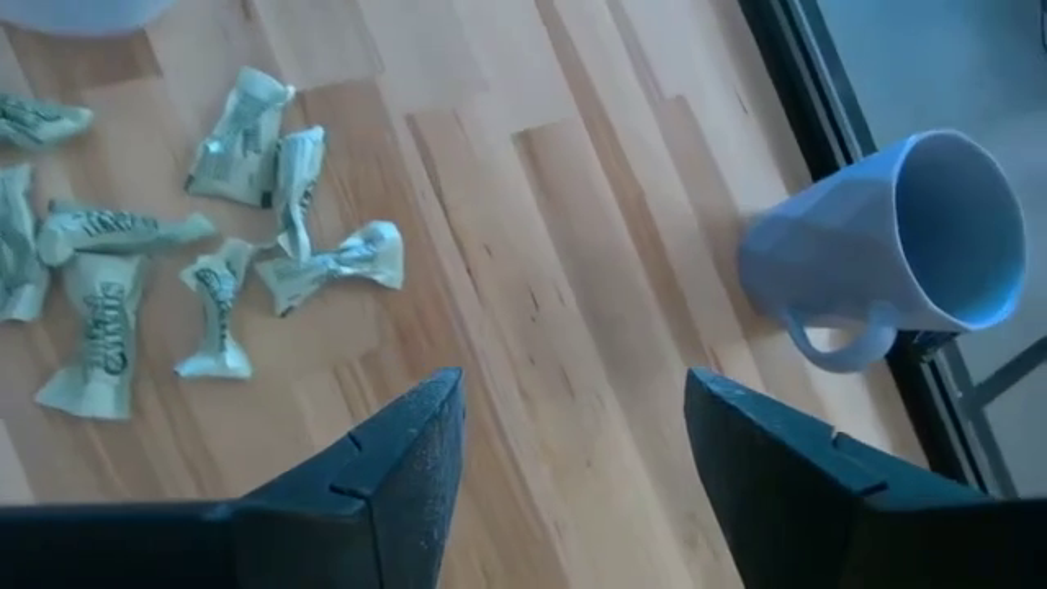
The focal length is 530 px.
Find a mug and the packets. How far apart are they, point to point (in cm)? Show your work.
Mug: at (892, 246), depth ≈ 21.2 cm
Packets: at (113, 311), depth ≈ 19.3 cm
Gap across the image ≈ 30.0 cm
Depth gap = 21.2 − 19.3 = 1.9 cm
Distance = √(gap across the image² + depth gap²) = √(30.0² + 1.9²) = 30.1 cm
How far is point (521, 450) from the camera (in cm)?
24.6
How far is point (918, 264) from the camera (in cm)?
26.9
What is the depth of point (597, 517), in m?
0.26
